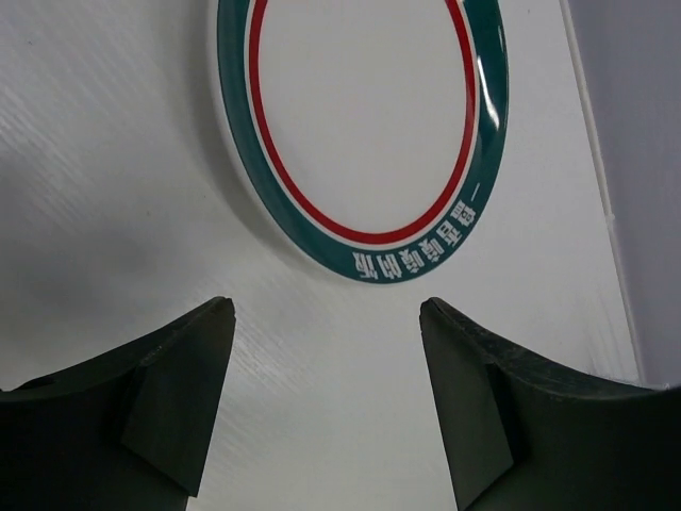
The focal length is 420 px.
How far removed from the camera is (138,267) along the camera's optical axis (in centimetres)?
15.6

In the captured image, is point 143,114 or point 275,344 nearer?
point 143,114

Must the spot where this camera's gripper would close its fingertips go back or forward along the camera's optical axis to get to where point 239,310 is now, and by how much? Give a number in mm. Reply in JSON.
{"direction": "forward", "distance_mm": 36}

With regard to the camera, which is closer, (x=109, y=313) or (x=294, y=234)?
(x=109, y=313)

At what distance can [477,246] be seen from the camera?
11.91 inches

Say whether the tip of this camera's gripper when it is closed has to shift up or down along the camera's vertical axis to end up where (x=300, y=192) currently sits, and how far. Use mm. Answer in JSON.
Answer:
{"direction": "up", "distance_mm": 48}

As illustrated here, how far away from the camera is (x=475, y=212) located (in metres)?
0.26

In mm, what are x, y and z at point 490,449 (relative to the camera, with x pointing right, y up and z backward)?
(30, -39, -85)

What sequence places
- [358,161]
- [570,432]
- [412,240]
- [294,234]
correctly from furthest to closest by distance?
[412,240] > [358,161] > [294,234] > [570,432]

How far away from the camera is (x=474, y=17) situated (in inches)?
9.74

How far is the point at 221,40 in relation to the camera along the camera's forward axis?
152 mm

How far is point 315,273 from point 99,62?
4.83 inches

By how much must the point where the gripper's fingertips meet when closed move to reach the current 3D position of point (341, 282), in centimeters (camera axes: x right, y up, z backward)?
(0.4, 0.5, -7.2)

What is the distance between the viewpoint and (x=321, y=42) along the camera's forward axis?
0.621ft

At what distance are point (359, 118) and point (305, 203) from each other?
0.177ft

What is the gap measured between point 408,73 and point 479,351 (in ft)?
0.59

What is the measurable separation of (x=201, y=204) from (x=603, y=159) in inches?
18.12

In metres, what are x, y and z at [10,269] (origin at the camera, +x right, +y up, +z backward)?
(-0.106, -0.003, -0.131)

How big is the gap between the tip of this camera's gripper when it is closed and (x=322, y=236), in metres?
0.06

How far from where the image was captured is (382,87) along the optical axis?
0.709ft

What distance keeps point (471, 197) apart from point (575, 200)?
20.8 centimetres

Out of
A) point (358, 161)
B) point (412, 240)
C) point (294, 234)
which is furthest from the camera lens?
point (412, 240)

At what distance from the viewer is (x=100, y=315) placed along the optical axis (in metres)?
0.15

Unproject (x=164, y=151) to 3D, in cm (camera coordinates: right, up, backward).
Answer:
(-6.7, 4.1, -15.6)

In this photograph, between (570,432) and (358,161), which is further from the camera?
(358,161)

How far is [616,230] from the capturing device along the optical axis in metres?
0.52

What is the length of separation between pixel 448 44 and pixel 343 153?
0.10 meters
